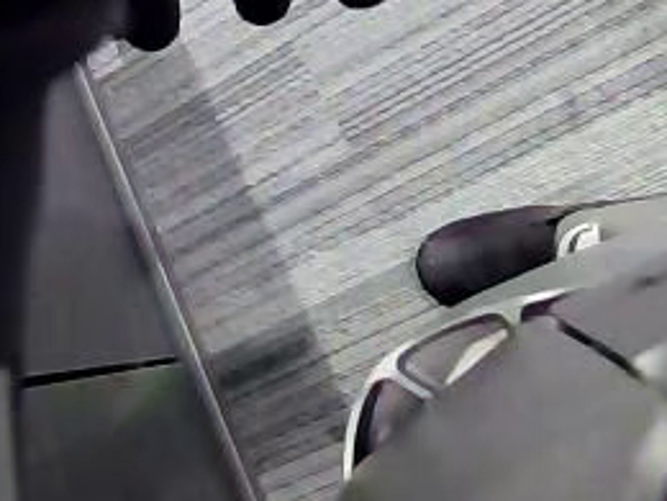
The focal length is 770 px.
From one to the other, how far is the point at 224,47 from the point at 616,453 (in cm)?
59.4

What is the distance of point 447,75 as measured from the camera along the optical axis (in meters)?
0.64

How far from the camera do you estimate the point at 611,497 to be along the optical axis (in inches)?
5.01

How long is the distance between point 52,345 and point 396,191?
0.36m

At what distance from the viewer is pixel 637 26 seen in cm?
61.1

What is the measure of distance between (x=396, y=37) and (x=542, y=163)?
15.0 cm

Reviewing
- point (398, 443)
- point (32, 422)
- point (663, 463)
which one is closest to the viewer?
point (663, 463)

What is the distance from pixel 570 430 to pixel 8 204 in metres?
0.11

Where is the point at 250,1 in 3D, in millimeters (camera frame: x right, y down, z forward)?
(-18, -55, 167)

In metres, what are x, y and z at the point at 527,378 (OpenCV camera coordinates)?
(0.037, 0.024, 0.166)

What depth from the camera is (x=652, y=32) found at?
1.997 ft

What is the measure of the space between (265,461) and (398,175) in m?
0.26

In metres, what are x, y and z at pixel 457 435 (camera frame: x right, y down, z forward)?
(0.022, 0.034, 0.157)

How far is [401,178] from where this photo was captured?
0.64m

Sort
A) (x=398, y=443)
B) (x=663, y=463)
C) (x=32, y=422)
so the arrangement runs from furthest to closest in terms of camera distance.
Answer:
(x=32, y=422)
(x=398, y=443)
(x=663, y=463)

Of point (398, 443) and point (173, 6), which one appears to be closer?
point (173, 6)

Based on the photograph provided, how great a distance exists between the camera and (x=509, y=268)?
1.892 ft

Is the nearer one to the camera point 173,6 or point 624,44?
point 173,6

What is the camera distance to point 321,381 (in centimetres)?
64.6

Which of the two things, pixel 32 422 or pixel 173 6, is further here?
pixel 32 422

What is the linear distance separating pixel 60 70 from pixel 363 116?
0.59m

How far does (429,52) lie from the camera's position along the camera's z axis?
2.093 feet

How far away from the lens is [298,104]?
2.161ft
